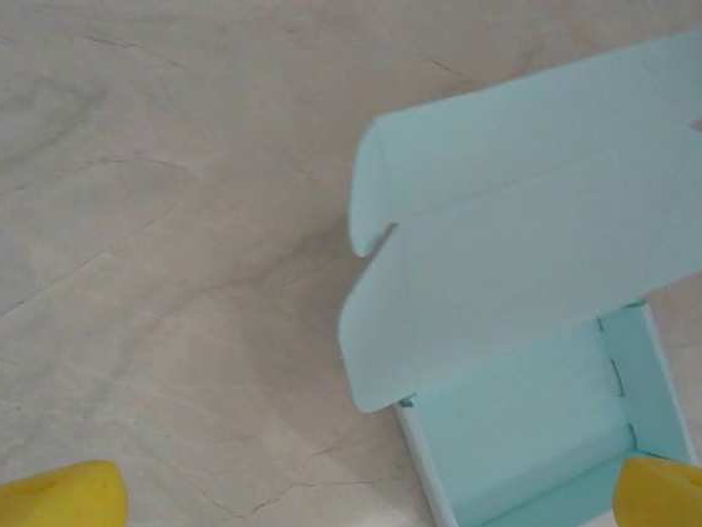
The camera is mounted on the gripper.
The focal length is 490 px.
The depth of the paper box at <530, 204> is 0.20 m.
To center on the paper box at <530, 204>, the arm must translate right.
